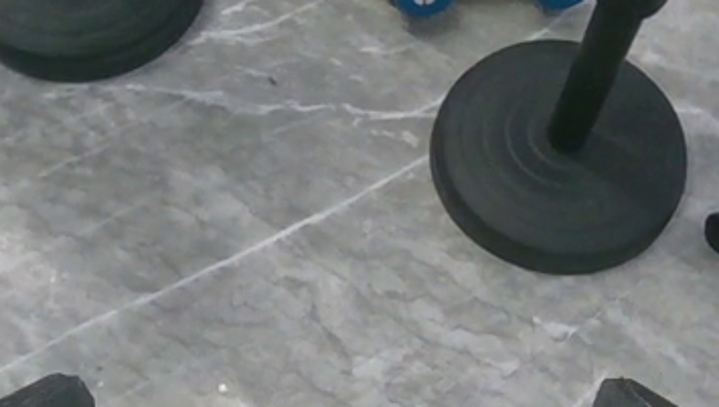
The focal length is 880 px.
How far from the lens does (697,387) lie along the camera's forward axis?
34.3 cm

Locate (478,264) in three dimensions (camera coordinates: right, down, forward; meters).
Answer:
(0.050, 0.026, 0.366)

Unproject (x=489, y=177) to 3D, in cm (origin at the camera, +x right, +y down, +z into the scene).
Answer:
(5.4, -1.0, 36.6)

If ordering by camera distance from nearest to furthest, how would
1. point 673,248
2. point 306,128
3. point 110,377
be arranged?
point 110,377 → point 673,248 → point 306,128

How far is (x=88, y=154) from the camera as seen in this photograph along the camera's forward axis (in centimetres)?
38.8

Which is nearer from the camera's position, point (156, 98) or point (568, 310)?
point (568, 310)

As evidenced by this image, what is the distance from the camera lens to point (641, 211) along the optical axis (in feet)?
1.19

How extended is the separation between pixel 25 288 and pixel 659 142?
0.892ft

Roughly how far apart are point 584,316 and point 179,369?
165 mm

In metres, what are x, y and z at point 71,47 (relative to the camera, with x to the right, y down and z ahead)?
(-0.126, -0.068, 0.395)

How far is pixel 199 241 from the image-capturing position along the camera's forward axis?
36.9 cm

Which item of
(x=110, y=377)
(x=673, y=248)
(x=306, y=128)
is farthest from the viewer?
(x=306, y=128)

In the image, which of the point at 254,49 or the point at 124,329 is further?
the point at 254,49

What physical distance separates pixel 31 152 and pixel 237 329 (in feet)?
0.41

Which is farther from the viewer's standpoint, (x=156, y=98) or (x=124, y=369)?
(x=156, y=98)

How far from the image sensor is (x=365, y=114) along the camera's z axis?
398 millimetres

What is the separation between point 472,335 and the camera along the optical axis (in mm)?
352

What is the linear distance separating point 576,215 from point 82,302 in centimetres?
20.5

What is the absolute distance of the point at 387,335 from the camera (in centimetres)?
35.2

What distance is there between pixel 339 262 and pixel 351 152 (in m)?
0.05

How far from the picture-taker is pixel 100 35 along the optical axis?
397 millimetres

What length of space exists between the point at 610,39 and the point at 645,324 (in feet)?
0.40

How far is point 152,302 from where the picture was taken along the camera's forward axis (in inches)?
14.05
